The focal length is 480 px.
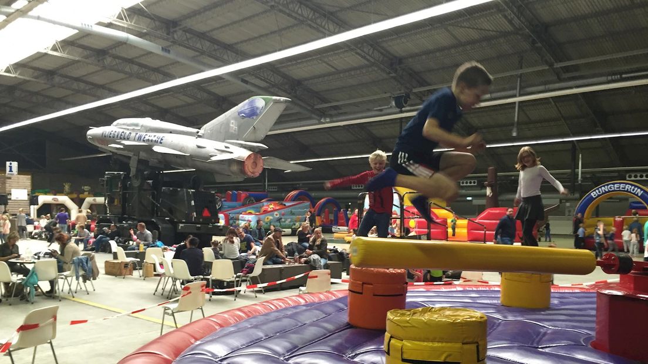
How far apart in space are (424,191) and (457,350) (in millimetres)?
755

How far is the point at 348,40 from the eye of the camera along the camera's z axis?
1416 centimetres

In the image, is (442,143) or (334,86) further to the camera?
(334,86)

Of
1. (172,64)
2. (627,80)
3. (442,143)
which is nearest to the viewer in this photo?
(442,143)

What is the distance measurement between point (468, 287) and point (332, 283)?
3.80 metres

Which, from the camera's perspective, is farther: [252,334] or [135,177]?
[135,177]

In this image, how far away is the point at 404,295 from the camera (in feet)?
12.0

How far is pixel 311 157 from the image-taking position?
84.1 ft

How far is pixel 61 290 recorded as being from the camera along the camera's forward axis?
798cm

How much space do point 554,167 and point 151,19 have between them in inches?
682

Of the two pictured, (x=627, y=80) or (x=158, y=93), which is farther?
(x=158, y=93)

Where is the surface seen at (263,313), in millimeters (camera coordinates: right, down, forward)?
(-579, 1251, 4570)

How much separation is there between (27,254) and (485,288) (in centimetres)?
726

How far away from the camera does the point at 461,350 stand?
2.19 m

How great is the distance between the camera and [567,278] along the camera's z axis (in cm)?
1049

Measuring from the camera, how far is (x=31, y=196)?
26594 mm

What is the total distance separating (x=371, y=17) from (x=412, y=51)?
7.23ft

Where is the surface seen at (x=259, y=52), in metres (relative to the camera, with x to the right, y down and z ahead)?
(-2.13, -4.28, 15.84)

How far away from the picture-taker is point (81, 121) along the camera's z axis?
91.8 ft

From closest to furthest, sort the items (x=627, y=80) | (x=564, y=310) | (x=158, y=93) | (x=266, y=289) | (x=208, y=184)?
(x=564, y=310) → (x=266, y=289) → (x=627, y=80) → (x=158, y=93) → (x=208, y=184)

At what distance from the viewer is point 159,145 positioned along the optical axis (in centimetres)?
1427

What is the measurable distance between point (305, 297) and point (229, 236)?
4.23m

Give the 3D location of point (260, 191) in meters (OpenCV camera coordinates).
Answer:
(-4.61, 0.66, 35.00)
